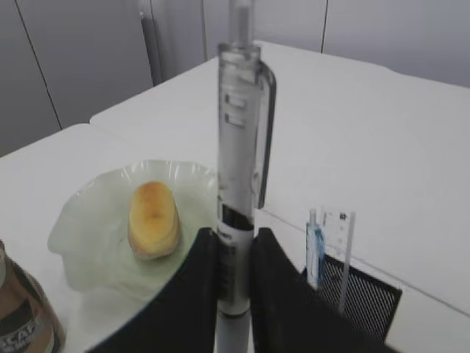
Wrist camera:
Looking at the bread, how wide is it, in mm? 56 millimeters
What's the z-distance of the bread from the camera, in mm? 409 millimeters
